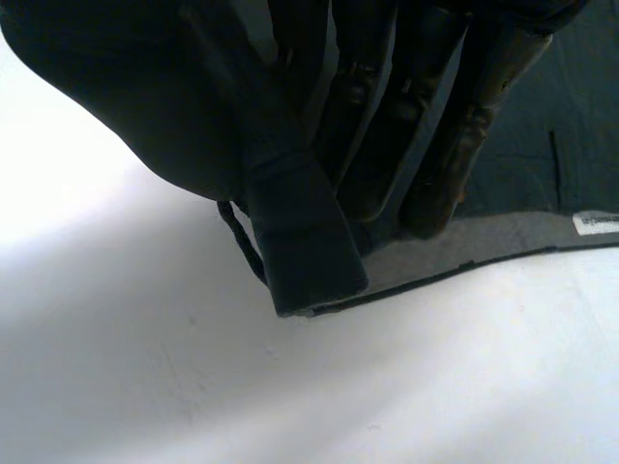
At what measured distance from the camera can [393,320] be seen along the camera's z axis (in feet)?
0.652

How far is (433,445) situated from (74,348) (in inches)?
6.87

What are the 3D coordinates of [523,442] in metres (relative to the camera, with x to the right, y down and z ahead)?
(0.116, 0.114, 0.201)

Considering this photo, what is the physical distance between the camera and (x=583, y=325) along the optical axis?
0.230m

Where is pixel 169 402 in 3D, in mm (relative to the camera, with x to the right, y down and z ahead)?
(-60, 77, 167)

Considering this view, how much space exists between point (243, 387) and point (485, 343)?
133mm

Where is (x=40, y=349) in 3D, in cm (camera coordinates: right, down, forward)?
(-11.4, 5.2, 16.2)

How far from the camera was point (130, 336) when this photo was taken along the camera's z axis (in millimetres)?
170

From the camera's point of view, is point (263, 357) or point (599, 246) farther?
point (599, 246)

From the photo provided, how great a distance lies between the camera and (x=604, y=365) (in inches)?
8.91

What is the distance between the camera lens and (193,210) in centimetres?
18.9

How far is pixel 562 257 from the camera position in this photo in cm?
24.0

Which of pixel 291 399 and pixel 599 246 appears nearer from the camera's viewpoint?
pixel 291 399

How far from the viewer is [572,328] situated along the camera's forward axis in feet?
0.747

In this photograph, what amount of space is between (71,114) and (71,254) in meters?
0.072

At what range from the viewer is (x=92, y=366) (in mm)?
164

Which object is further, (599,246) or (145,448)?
(599,246)

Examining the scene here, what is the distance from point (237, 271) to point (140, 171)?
70mm

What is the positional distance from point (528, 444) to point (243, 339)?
0.533 ft

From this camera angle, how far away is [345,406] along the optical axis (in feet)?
0.598

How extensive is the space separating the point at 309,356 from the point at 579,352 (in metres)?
0.167
